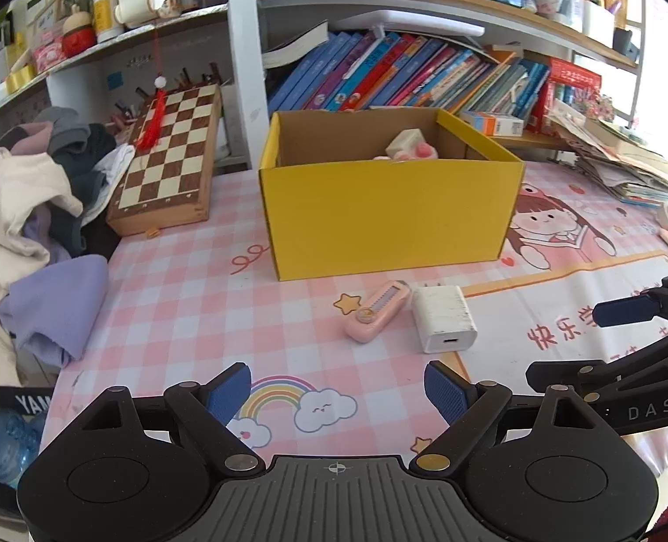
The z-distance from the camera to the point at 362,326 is 0.254 meters.
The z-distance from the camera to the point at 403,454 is 0.186 meters.
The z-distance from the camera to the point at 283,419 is 0.209 meters.
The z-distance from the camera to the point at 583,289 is 0.291 meters.
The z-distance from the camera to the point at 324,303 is 0.293 meters.
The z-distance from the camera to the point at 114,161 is 0.396 meters.
